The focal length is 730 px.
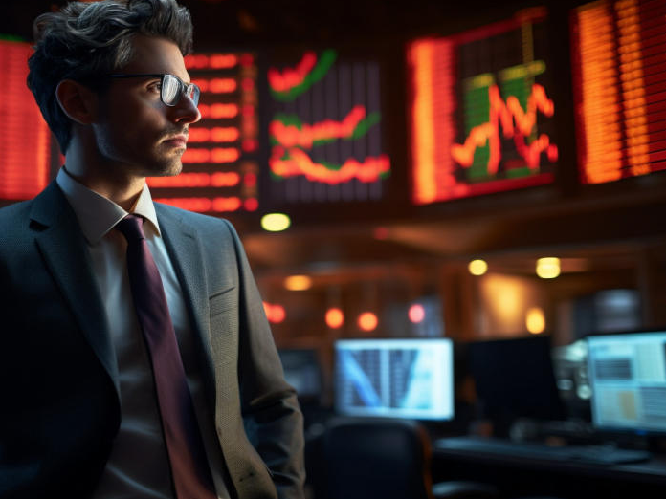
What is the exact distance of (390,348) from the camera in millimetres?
3976

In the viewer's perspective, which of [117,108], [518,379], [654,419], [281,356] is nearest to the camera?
[117,108]

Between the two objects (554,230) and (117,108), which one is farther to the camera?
(554,230)

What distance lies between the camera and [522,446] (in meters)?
3.22

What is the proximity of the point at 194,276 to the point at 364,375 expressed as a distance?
3.00 metres

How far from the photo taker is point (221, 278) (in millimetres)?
1179

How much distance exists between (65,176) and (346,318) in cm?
347

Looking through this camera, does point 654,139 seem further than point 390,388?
No

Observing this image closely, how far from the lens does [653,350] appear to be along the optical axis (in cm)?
298

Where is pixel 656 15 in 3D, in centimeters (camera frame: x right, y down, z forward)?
(135, -98, 310)

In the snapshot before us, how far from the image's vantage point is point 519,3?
3492 mm

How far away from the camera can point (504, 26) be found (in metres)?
3.54

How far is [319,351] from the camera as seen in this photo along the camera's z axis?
14.7 feet

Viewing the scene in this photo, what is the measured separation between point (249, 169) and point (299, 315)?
4.01 ft

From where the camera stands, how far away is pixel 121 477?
0.97 m

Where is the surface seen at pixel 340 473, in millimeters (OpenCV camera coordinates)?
(27, 881, 2855)

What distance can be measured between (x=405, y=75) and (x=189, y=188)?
4.16ft

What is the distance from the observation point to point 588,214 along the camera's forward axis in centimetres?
353

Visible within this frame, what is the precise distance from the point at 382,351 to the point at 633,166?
1.60 meters

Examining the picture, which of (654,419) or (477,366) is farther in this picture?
(477,366)

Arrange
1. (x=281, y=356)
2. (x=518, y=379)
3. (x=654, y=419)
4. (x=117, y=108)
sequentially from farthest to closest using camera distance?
(x=281, y=356)
(x=518, y=379)
(x=654, y=419)
(x=117, y=108)

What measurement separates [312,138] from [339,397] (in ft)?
4.79

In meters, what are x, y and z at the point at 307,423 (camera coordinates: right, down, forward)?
(-0.14, 0.97, 4.05)
